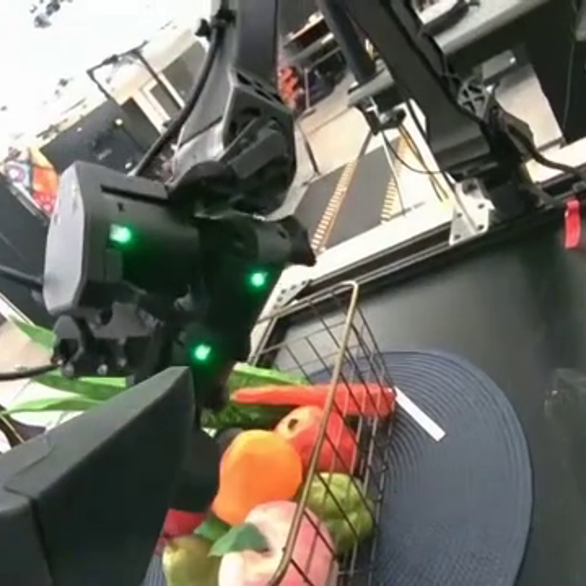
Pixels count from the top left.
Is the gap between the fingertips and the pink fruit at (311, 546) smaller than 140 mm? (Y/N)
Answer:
N.
